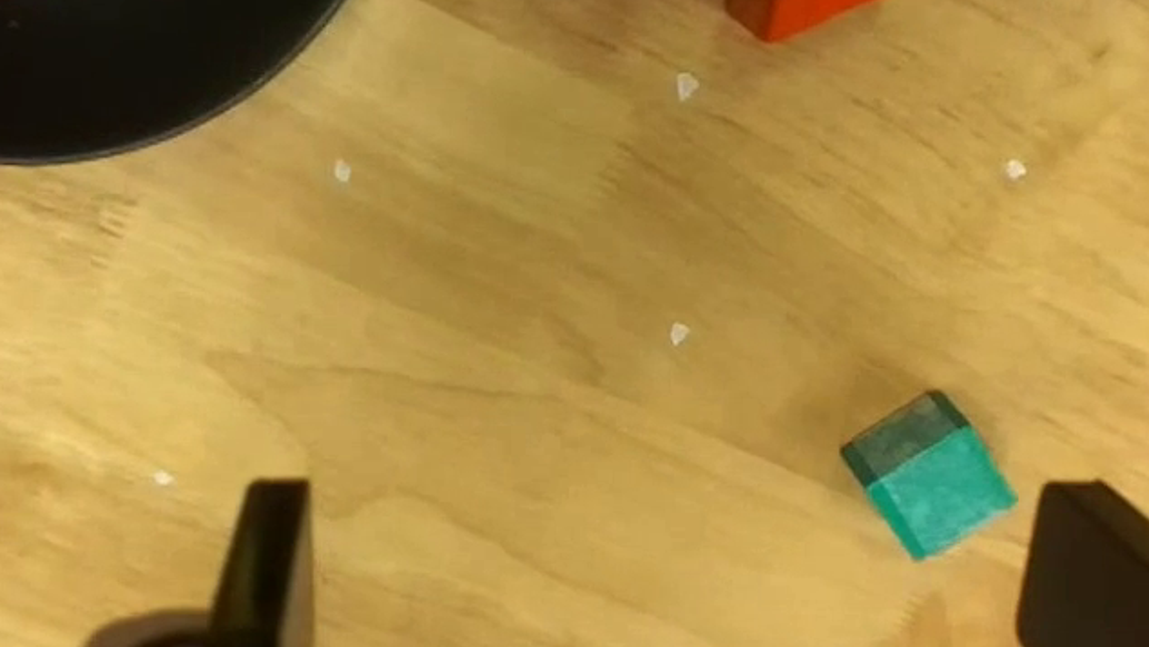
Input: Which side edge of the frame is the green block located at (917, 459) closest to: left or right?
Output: right
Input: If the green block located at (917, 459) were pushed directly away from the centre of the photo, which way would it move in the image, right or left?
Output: right
